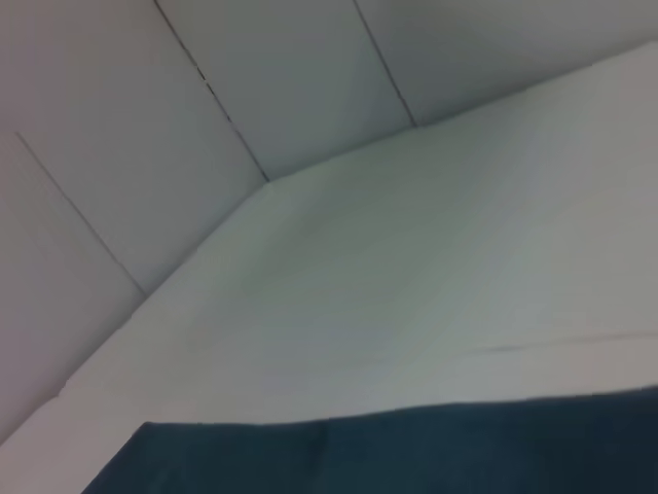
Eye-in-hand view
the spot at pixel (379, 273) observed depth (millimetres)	671
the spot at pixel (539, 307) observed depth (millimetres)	479
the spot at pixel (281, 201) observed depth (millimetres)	1118
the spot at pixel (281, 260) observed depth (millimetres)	862
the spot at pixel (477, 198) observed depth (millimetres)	698
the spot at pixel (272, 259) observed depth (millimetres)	884
